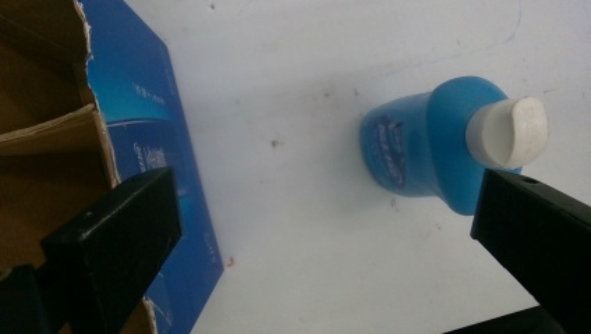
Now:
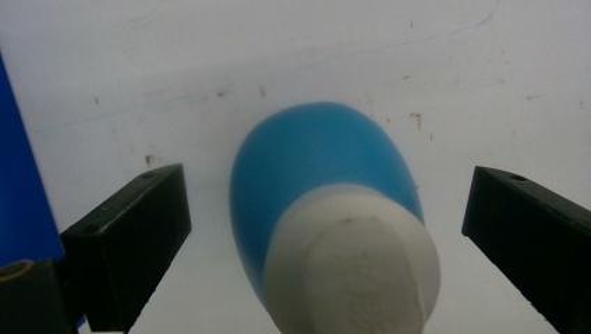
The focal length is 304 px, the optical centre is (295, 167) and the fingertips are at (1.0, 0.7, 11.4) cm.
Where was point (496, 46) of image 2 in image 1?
[519, 56]
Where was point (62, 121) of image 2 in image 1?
[212, 118]
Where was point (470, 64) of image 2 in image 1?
[501, 69]
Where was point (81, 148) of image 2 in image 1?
[225, 137]
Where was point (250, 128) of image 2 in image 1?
[347, 119]
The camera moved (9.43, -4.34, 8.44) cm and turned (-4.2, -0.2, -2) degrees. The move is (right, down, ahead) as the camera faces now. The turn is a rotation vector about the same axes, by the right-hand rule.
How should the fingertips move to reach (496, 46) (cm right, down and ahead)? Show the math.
Same point in image 1: (519, 56)
Lens distortion: small
Corrected for the turn = (519, 56) rotated by (4.2, 0.2, 2) degrees = (532, 38)
Parallax in x = 532 - 496 = 36 px
Pixels from centre = 532 - 295 = 237 px
Depth = (focal length × move right - pixels from centre × move ahead) / parallax = (304 × 9.43 - 237 × 8.44) / 36 = (2866.72 - 2000.28) / 36 = 866.44 / 36 = 24.1 cm
Right of the camera ≈ 16.1 cm
Down from the camera ≈ -9.8 cm
Offset = (right, down, depth) - fingertips = (16.1, -9.8, 24.1) - (1.0, 0.7, 11.4) = (15.1, -10.5, 12.7) cm
Is that point where the fingertips would close? no
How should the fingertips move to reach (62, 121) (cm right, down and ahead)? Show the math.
Same point in image 1: (212, 118)
Lens distortion: small
Corrected for the turn = (212, 118) rotated by (4.2, 0.2, 2) degrees = (214, 92)
Parallax in x = 214 - 62 = 152 px
Pixels from centre = 214 - 295 = -81 px
Depth = (focal length × move right - pixels from centre × move ahead) / parallax = (304 × 9.43 - (-81) × 8.44) / 152 = (2866.72 - (-683.64)) / 152 = 3550.36 / 152 = 23.4 cm
Right of the camera ≈ -18.2 cm
Down from the camera ≈ -3.6 cm
Offset = (right, down, depth) - fingertips = (-18.2, -3.6, 23.4) - (1.0, 0.7, 11.4) = (-19.2, -4.3, 12.0) cm
Is that point where the fingertips would close? no
